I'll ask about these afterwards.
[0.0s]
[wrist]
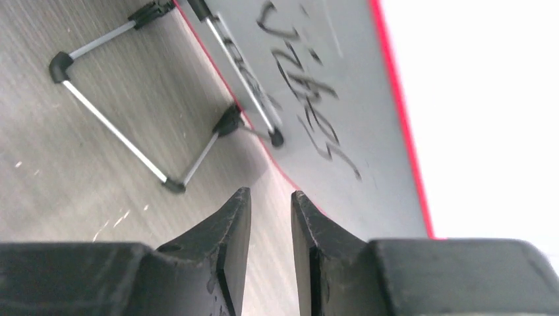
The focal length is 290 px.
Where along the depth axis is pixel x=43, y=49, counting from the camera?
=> 21.3 centimeters.
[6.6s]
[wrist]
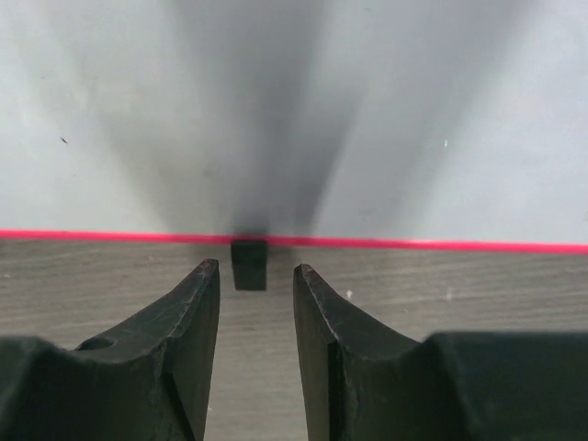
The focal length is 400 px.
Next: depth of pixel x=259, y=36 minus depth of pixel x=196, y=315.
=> 4.5 centimeters.
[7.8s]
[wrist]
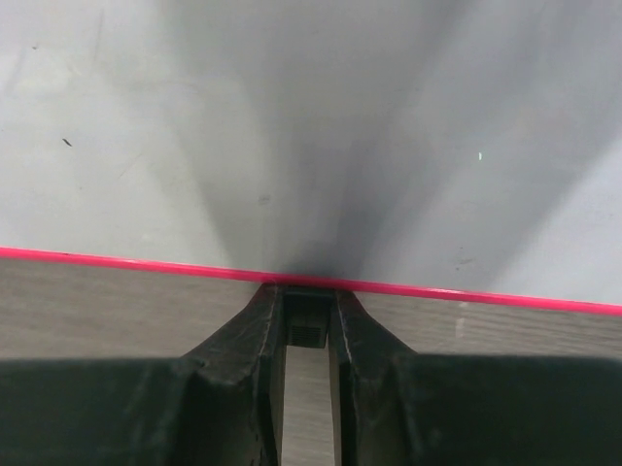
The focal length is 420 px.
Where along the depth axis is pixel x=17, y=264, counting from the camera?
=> 15.8 centimeters.
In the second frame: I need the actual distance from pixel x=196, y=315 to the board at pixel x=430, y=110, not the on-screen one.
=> 11.8 centimeters.
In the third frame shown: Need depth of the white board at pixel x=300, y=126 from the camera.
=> 13.7 centimeters.
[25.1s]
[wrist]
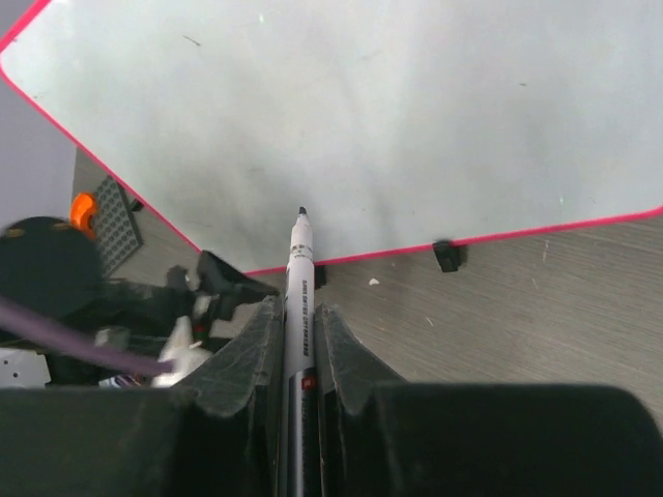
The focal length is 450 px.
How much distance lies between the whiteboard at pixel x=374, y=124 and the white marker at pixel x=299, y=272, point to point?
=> 15.9 centimeters.
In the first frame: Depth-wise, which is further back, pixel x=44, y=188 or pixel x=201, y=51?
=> Pixel x=201, y=51.
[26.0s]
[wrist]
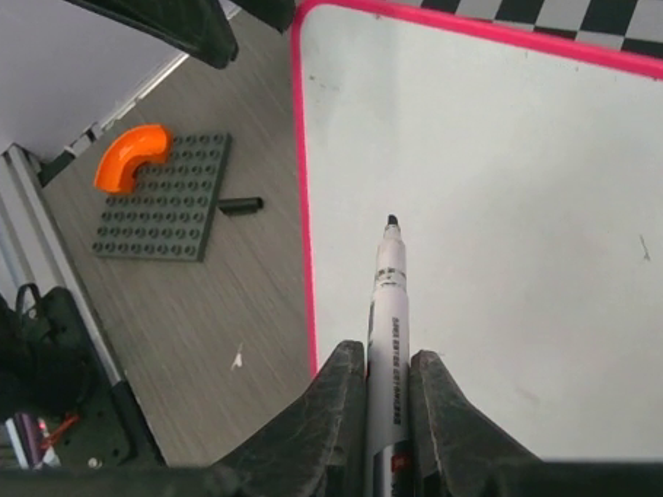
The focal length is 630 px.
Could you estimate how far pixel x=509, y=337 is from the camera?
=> 30.8 centimeters.
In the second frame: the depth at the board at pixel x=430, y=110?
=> 15.9 centimeters.
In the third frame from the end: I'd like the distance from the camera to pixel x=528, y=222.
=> 14.0 centimeters.
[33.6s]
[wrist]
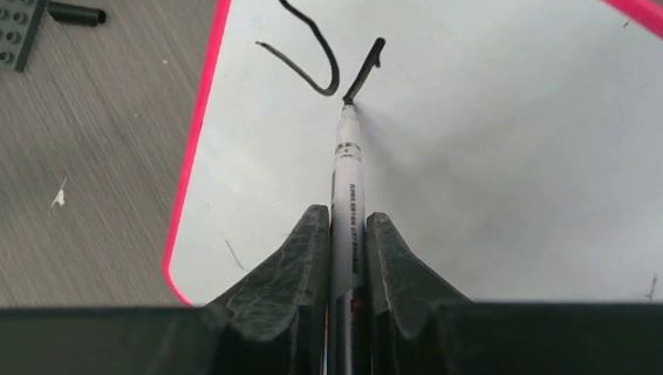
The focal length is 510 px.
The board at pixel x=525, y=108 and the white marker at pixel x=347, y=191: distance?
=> 5.8 centimeters.
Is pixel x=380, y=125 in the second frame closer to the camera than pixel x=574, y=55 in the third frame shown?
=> No.
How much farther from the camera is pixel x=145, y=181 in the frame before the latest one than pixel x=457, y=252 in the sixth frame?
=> 45.1 centimeters.
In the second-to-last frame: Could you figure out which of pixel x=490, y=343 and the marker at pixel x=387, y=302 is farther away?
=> Pixel x=490, y=343.
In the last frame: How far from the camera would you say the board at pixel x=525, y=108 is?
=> 14.6 centimeters.
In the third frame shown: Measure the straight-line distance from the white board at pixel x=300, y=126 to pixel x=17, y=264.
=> 11.8 centimeters.
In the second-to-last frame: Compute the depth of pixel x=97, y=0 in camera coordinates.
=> 25.1 centimeters.
